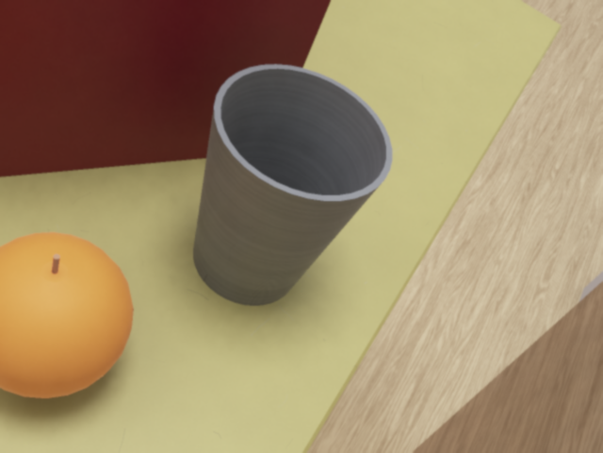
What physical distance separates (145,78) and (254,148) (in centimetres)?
6.6

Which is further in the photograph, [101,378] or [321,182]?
[321,182]

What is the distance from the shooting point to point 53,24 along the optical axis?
32.4cm

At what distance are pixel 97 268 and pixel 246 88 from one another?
111 mm

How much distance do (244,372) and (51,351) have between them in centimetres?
10.8

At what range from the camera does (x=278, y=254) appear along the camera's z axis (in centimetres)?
34.2

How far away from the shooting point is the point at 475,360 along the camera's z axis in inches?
55.49

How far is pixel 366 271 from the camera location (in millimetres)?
429

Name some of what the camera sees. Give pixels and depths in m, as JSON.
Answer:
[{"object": "cup", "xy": [295, 151], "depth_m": 0.386}]

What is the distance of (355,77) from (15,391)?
343mm

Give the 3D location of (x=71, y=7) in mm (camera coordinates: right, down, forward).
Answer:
(-101, -96, 321)

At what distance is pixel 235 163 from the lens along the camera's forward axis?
307 millimetres

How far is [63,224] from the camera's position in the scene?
1.252 ft

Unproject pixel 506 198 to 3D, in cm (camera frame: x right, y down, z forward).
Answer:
(48.9, -6.6, 174.8)

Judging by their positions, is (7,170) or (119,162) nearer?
(7,170)

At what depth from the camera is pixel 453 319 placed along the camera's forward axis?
1457 mm

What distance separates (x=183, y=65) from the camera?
375 millimetres

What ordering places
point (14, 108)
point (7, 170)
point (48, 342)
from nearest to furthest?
1. point (48, 342)
2. point (14, 108)
3. point (7, 170)
